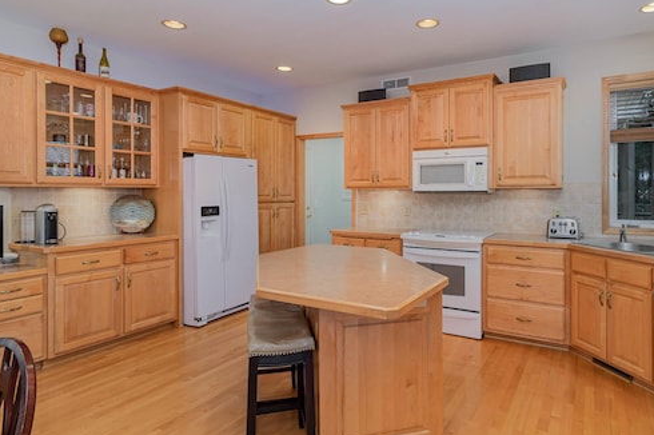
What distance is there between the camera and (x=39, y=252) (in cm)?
337

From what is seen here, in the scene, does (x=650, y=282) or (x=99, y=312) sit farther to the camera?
(x=99, y=312)

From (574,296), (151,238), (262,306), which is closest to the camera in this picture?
(262,306)

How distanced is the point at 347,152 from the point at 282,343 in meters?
3.09

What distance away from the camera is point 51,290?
130 inches

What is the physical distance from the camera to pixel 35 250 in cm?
338

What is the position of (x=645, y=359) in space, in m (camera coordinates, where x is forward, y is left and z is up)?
(2.55, -2.00, -0.89)

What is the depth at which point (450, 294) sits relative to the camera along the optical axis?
3744 mm

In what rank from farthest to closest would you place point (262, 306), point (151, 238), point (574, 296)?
point (151, 238), point (574, 296), point (262, 306)

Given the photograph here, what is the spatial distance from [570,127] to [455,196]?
124 cm

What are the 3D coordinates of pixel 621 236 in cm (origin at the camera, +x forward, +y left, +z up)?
(319, -234, -15)

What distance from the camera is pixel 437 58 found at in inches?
158

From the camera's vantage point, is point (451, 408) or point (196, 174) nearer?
point (451, 408)

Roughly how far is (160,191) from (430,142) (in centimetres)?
270

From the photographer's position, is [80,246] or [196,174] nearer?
[80,246]

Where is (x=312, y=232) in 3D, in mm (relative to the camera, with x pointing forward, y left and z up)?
(5937, 181, -208)

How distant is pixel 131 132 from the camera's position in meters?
4.06

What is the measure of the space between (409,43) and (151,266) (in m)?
3.06

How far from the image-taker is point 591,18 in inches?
119

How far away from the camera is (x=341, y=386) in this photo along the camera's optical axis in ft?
6.27

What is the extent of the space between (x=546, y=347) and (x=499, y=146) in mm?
1783

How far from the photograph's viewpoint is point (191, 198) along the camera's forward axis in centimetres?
412

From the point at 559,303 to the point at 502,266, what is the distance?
0.52 m
